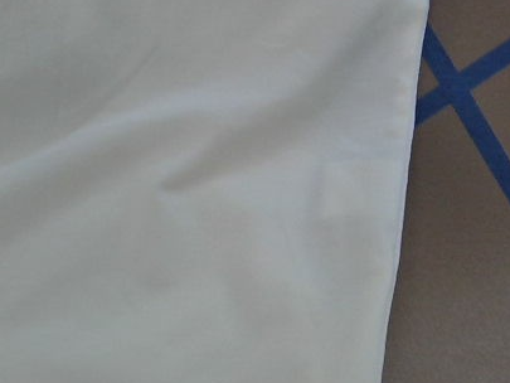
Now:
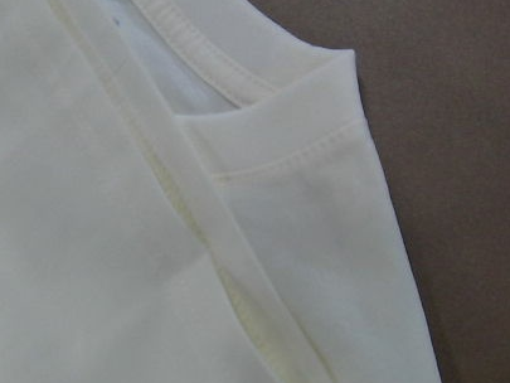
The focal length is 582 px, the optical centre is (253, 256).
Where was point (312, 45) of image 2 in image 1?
out of view
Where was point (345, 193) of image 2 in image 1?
out of view
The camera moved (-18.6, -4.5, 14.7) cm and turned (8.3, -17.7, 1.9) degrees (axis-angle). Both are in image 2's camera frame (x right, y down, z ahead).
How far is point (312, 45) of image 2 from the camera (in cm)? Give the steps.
Same point in image 1: out of view, so can't triangulate
Depth ≈ 18.6 cm
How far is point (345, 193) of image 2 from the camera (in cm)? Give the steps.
Same point in image 1: out of view, so can't triangulate
Depth ≈ 18.0 cm
